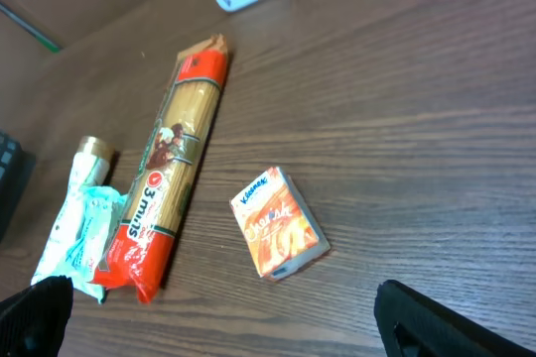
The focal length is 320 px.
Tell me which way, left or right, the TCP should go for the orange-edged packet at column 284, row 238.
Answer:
right
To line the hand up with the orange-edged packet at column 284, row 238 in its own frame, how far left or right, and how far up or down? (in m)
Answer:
right: 0.043m; down: 0.066m
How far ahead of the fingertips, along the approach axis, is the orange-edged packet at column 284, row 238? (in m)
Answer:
0.121m
